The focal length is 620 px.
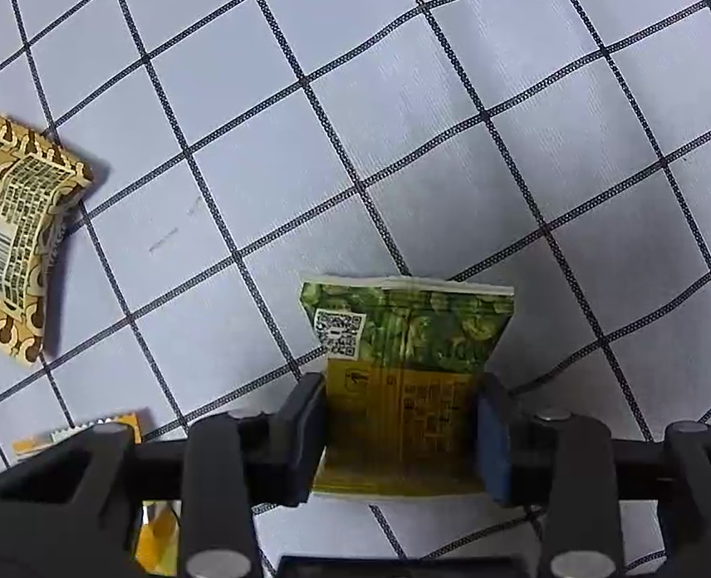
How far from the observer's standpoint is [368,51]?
0.553 ft

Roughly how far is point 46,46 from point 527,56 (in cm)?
16.2

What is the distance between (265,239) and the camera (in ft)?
0.582

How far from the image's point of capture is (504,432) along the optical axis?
0.327ft

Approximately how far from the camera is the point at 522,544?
6.65 inches

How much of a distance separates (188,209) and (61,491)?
11.7 centimetres

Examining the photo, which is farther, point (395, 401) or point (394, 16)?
point (394, 16)

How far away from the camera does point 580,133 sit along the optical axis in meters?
0.160

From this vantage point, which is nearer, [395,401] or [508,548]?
[395,401]

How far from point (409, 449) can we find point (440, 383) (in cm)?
1.8

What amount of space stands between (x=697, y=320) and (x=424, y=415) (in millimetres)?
88

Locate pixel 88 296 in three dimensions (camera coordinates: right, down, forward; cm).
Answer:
(-8.7, 0.4, 18.9)

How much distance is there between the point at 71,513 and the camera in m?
0.066

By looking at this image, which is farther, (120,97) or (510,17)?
(120,97)

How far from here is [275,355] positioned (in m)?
0.179

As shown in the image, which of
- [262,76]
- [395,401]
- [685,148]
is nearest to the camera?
[395,401]

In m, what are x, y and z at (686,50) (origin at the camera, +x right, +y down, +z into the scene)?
(0.096, -0.069, 0.153)

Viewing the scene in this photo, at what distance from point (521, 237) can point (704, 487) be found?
105mm

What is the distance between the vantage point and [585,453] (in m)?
0.081

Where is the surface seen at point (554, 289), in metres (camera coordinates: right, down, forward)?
(0.054, 0.001, 0.164)

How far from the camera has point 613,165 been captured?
0.159 metres

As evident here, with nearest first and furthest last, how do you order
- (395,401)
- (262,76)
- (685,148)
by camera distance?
(395,401)
(685,148)
(262,76)

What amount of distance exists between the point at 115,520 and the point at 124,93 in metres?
0.150
